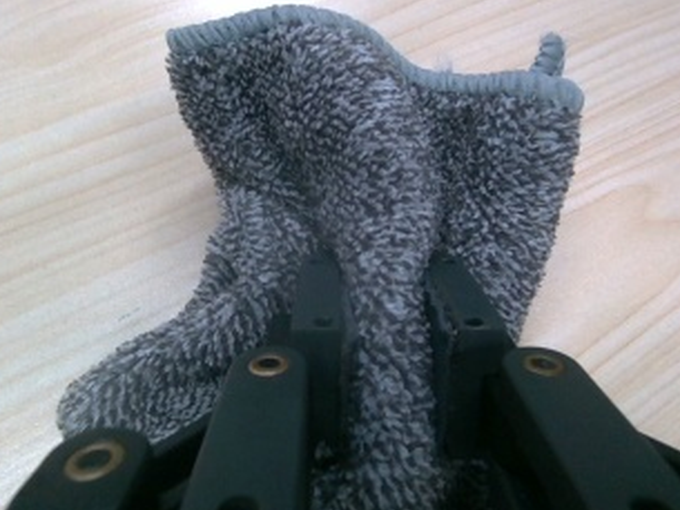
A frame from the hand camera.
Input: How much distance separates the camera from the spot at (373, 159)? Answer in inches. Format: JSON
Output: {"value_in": 4}
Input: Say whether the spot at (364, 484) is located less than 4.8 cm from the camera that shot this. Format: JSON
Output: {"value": false}
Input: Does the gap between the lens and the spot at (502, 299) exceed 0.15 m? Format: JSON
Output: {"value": false}
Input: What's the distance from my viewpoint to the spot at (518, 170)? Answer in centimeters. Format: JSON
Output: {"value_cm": 10}
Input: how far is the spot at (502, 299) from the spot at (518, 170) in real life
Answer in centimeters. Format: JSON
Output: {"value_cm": 3}
